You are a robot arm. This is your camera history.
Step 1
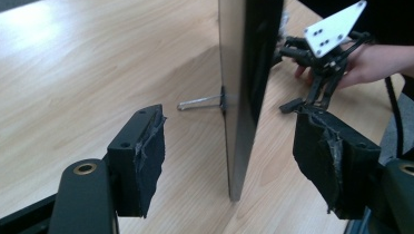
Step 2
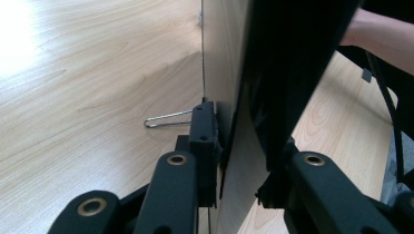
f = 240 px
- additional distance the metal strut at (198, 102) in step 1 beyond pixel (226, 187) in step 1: 0.06 m.
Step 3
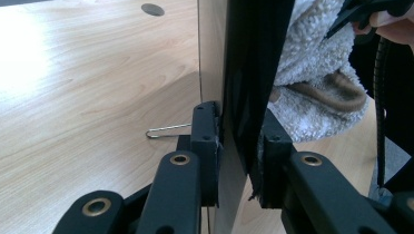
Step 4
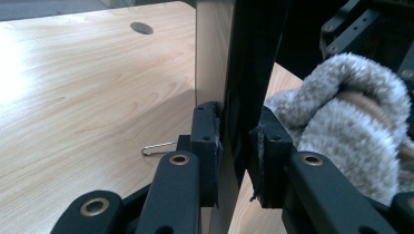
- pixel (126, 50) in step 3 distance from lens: 0.40 m.
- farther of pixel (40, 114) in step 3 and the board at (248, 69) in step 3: Pixel (40, 114) in step 3.
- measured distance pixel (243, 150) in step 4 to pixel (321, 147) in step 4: 0.05 m.
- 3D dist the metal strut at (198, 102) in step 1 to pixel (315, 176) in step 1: 0.30 m.
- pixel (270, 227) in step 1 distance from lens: 0.31 m.
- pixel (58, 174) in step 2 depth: 0.22 m.
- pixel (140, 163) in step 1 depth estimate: 0.08 m.
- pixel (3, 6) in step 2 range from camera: 0.31 m.
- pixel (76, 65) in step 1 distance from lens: 0.36 m.
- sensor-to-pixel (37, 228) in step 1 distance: 0.06 m.
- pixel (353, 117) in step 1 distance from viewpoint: 0.46 m.
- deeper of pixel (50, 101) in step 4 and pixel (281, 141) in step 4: Pixel (50, 101) in step 4.
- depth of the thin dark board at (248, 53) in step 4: 0.07 m.
